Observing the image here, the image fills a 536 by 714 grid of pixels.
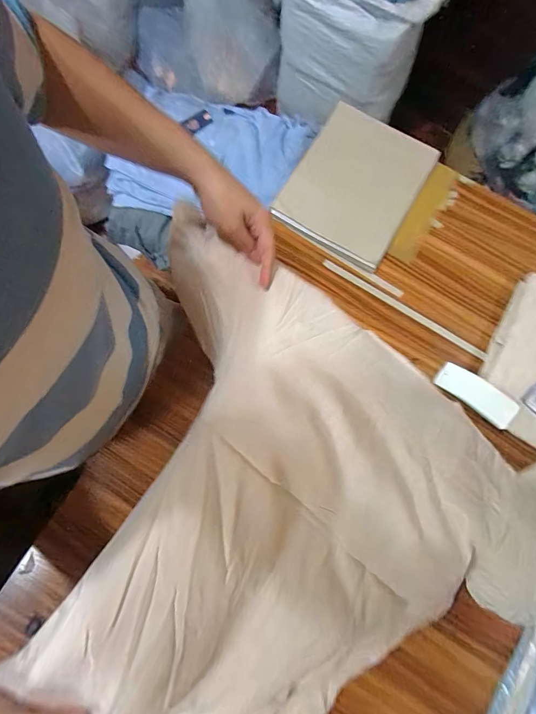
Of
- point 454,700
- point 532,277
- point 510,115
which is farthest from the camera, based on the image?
point 510,115

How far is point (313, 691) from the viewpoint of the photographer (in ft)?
1.679

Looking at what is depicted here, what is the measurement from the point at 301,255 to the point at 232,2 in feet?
4.055

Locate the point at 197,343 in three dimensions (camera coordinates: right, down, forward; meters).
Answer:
(-0.123, -0.026, 0.603)

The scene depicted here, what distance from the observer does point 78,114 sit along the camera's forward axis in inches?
14.15

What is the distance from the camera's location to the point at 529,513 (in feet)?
1.743

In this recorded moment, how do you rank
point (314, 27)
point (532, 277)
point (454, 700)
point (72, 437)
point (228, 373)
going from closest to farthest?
point (72, 437)
point (228, 373)
point (454, 700)
point (532, 277)
point (314, 27)

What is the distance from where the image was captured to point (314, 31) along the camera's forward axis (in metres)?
1.040

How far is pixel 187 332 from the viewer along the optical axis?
617mm

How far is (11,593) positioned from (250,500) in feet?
1.215

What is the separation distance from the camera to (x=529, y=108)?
111.6 centimetres

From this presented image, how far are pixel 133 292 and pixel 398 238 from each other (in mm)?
458

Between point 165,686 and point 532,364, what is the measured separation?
0.668 meters

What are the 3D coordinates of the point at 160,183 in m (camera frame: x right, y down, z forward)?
(-0.270, -0.431, 0.847)

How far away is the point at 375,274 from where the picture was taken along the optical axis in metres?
0.630

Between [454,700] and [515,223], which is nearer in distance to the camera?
[454,700]

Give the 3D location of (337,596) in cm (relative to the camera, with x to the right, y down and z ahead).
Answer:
(9.2, 32.6, 52.4)

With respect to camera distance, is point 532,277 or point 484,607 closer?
point 484,607

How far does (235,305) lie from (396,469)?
0.316 metres

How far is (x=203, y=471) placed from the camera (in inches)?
18.16

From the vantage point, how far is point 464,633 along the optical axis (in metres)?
0.557

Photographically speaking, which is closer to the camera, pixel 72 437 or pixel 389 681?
pixel 72 437

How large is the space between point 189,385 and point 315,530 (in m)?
0.283
